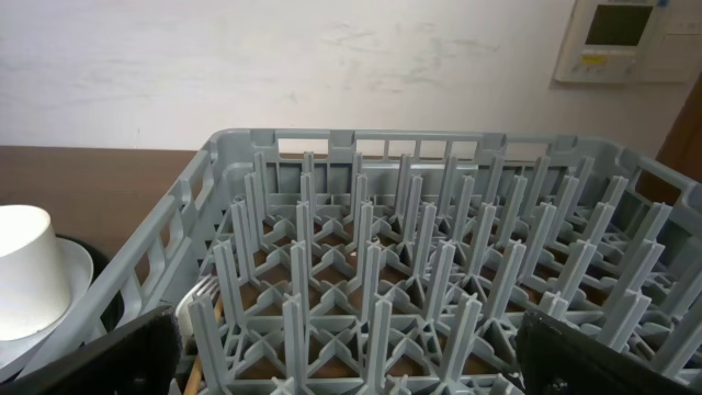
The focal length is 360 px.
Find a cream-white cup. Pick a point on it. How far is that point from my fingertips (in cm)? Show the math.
Where the fingertips would meet: pixel (347, 327), depth ~ 9.5 cm
Cream-white cup: pixel (35, 290), depth ~ 24.9 cm
Ahead = object depth - fingertip depth = 24.9 - 9.5 = 15.4 cm
Right of the fingertips ~ -22.0 cm
Down from the fingertips ~ 3.2 cm
Total distance = sqrt(ahead**2 + right**2 + down**2) = sqrt(15.4**2 + (-22.0)**2 + 3.2**2) = 27.0 cm
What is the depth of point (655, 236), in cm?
35.0
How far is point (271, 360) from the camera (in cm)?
25.9
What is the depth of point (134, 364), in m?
0.075
